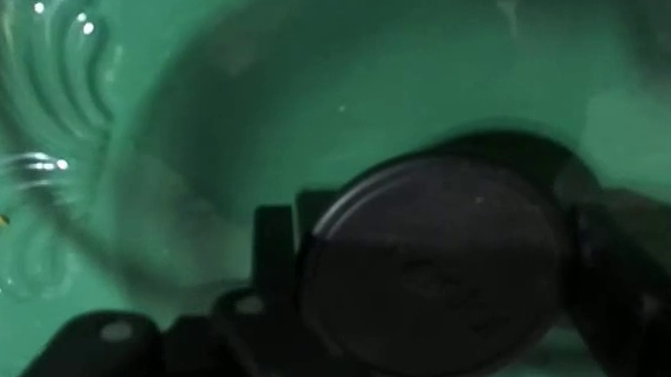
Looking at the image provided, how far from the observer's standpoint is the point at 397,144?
16.1cm

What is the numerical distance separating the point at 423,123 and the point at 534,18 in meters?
0.03

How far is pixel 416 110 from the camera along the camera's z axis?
0.16 m

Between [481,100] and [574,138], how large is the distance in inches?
0.79

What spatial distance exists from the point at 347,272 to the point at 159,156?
41 mm

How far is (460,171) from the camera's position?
0.15m

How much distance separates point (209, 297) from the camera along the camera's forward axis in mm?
175

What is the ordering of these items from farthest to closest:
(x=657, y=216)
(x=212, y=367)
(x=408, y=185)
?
(x=657, y=216)
(x=408, y=185)
(x=212, y=367)

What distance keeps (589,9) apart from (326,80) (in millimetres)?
48

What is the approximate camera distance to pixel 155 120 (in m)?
0.16

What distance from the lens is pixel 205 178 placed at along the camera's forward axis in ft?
0.53

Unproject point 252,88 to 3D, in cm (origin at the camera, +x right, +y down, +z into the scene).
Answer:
(-1.5, -1.8, 15.5)

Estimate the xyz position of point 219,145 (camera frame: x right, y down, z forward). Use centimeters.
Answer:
(-2.2, -0.8, 15.9)

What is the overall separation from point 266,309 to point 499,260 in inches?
1.98

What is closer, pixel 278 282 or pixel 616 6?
pixel 278 282

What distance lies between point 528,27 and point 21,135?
9.5 centimetres

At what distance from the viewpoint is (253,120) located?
0.517 ft

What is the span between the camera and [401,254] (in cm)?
15.3

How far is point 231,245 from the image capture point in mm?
169

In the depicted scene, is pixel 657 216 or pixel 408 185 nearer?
pixel 408 185

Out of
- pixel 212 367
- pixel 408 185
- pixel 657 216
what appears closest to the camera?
pixel 212 367

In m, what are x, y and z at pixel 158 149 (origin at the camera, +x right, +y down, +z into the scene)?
(-0.033, -0.007, 0.159)
